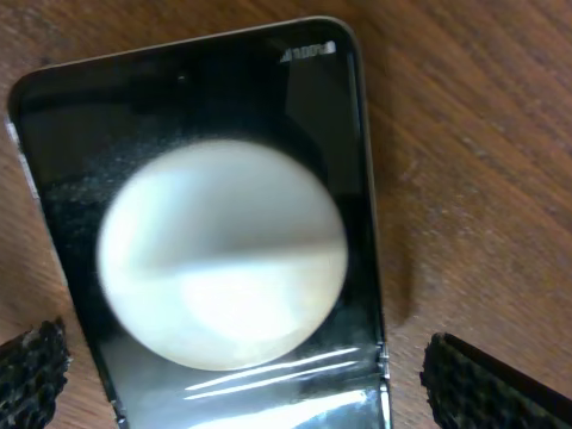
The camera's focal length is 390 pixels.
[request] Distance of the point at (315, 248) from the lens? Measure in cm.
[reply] 9.8
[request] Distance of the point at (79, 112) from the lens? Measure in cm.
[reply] 8.3
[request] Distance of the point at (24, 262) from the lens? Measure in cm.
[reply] 9.6
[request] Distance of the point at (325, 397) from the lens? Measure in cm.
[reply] 11.2
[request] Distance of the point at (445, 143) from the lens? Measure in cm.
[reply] 11.0
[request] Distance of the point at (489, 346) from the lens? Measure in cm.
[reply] 12.9
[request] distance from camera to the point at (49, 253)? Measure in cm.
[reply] 9.6
